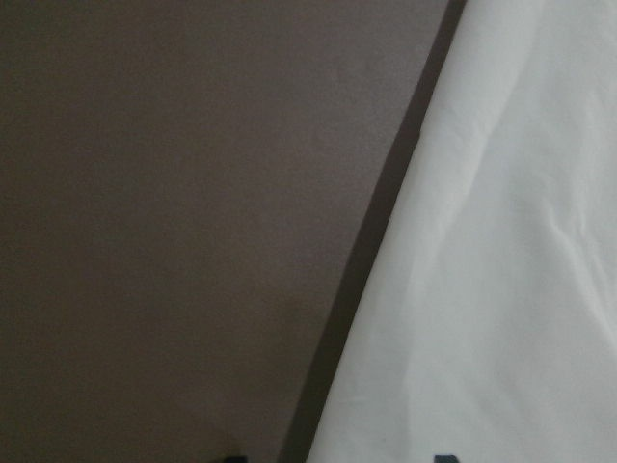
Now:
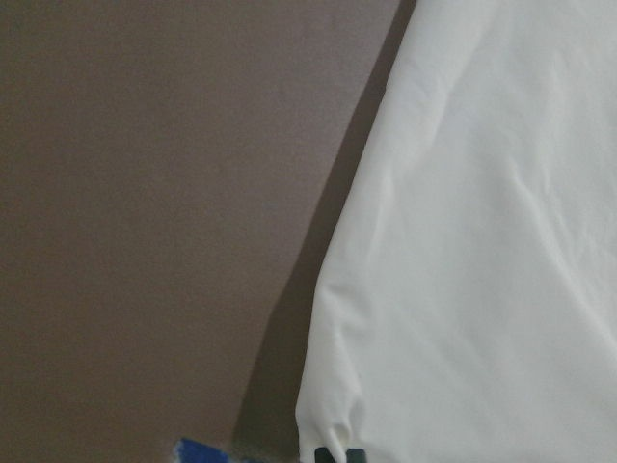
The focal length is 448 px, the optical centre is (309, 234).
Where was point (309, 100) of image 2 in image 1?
[343, 147]
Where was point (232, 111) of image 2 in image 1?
[265, 161]
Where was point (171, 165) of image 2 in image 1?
[202, 219]
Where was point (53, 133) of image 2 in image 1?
[83, 189]
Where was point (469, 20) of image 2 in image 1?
[504, 60]
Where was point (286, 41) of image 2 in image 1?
[320, 87]
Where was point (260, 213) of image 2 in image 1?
[292, 266]
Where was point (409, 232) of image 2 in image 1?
[444, 283]
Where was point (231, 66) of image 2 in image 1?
[264, 114]
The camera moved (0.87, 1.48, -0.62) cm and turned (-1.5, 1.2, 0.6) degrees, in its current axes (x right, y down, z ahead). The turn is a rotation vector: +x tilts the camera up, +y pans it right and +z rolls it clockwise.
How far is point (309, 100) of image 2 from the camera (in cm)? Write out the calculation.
In image 1: (343, 147)
Lens distortion: small
With the camera's turn undone = (343, 147) rotated by (1.5, -1.2, -0.6) degrees = (333, 135)
Disparity in y = 135 - 100 = 35 px
Pixels from centre = 135 - 234 = -99 px
Depth = (focal length × move down - pixels from centre × move ahead) / disparity = (448 × 1.48 - (-99) × (-0.62)) / 35 = (663.04 - 61.38) / 35 = 601.66 / 35 = 17.2 cm
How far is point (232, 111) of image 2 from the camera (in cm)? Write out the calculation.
In image 1: (265, 161)
Lens distortion: small
With the camera's turn undone = (265, 161) rotated by (1.5, -1.2, -0.6) degrees = (254, 149)
Disparity in y = 149 - 111 = 38 px
Pixels from centre = 149 - 234 = -85 px
Depth = (focal length × move down - pixels from centre × move ahead) / disparity = (448 × 1.48 - (-85) × (-0.62)) / 38 = (663.04 - 52.7) / 38 = 610.34 / 38 = 16.1 cm
